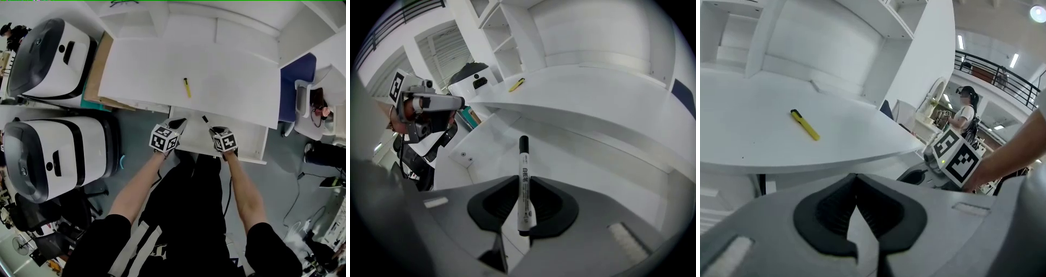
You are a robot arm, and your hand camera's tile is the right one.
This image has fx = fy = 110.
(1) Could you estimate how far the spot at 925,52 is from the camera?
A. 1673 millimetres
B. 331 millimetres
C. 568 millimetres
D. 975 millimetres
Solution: D
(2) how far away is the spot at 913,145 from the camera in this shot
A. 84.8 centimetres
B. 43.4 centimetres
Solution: B
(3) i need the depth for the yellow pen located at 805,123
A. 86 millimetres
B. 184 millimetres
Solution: B
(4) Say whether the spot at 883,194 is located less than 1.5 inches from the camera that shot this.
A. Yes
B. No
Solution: B
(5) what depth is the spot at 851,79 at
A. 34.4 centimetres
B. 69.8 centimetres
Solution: B
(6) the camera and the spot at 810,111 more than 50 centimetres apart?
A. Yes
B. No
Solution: B
